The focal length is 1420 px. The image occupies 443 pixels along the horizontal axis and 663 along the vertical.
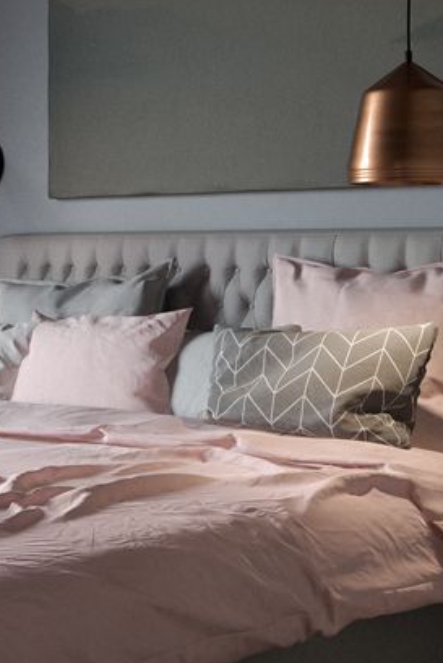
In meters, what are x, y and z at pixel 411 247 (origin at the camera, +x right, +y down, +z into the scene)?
(0.54, -0.24, 4.07)

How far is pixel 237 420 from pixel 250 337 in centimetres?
24

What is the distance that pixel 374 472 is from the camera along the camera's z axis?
310cm

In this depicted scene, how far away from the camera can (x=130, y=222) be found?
16.3 feet

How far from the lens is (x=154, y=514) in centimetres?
271

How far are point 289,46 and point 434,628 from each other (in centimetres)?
203

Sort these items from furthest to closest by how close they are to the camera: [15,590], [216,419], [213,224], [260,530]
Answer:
[213,224] > [216,419] > [260,530] > [15,590]

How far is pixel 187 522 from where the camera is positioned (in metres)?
2.67

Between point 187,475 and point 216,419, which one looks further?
point 216,419

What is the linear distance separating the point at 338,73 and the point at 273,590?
2112 millimetres

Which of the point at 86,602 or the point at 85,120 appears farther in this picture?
the point at 85,120

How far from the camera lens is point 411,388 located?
11.7 ft

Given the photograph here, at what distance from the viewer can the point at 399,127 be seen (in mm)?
3140

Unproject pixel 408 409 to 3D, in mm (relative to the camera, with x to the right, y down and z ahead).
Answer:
(470, 196, 3596)

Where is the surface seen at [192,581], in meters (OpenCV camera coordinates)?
(-0.05, 0.45, 2.55)

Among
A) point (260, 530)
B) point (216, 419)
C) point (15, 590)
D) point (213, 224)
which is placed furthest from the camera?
point (213, 224)

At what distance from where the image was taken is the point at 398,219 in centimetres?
422

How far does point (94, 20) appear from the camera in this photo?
502 cm

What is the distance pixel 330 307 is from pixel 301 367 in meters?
0.35

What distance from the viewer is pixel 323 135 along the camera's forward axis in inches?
172

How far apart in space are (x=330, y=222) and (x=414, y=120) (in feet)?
4.15

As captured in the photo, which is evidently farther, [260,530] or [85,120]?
[85,120]

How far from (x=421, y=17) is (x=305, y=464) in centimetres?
155
